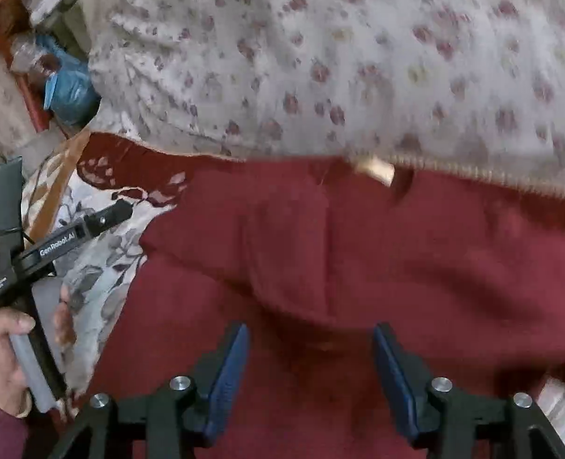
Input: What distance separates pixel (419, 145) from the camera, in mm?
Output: 288mm
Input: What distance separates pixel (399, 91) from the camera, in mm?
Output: 272mm
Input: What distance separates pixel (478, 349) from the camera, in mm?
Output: 130mm
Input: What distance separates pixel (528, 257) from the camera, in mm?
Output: 166mm
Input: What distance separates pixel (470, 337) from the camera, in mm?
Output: 138mm
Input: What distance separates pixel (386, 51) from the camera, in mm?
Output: 262mm
